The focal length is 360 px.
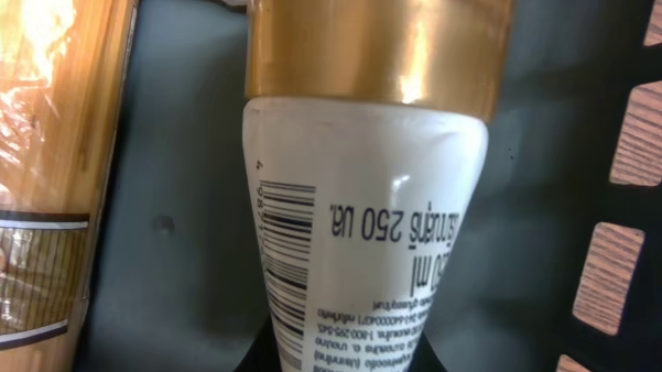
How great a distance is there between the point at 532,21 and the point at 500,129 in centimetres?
3.7

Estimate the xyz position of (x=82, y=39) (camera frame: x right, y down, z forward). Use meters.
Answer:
(-0.067, -0.039, 0.095)

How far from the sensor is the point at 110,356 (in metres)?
0.114

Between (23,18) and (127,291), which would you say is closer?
(23,18)

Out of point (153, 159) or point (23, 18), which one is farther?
point (153, 159)

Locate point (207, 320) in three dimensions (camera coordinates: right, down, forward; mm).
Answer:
(-39, 43, 114)

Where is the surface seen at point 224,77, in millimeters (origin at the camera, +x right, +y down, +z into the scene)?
(-33, -33, 110)

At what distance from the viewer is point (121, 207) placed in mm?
112

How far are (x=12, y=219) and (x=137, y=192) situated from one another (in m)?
0.030

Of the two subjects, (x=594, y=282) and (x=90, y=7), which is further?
(x=594, y=282)

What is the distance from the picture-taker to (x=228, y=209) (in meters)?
0.113

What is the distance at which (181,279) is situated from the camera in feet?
0.372

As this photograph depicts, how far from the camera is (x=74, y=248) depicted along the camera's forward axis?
100mm

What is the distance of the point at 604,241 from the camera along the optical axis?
12.8 cm

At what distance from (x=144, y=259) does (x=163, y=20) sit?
2.90 inches

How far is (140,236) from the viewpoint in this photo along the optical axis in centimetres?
11.2

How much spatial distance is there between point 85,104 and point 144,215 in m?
0.036

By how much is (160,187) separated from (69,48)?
0.143 ft

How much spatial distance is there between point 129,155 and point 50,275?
0.128 ft

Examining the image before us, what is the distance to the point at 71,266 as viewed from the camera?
0.100m

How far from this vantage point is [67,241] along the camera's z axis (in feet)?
0.323
